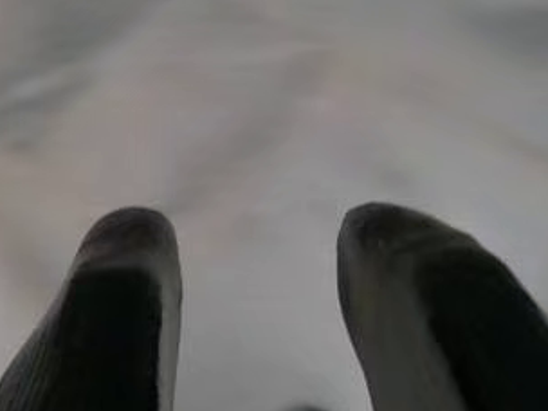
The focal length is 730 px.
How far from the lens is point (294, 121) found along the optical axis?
789 millimetres

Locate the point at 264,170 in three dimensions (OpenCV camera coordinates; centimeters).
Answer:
(-1.3, -3.6, 77.4)

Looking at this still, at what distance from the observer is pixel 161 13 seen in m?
0.795

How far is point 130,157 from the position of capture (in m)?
0.765

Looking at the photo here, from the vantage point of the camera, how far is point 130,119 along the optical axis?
2.533 ft

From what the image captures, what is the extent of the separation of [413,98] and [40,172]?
16.23 inches

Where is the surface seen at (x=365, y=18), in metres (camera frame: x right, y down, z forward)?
(0.098, -0.205, 0.818)

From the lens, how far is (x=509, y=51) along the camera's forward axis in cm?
84.1

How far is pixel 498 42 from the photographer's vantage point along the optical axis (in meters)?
0.840

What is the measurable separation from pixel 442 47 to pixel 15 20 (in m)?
0.478

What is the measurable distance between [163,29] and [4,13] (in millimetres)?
186

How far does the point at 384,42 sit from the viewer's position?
817 mm

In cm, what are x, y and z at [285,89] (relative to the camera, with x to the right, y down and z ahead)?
(1.0, -12.5, 79.3)

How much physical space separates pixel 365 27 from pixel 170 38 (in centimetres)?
21.4

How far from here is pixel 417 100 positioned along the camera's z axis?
32.12 inches

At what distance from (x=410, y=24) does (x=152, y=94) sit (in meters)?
0.294

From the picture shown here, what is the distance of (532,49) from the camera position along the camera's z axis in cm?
84.6
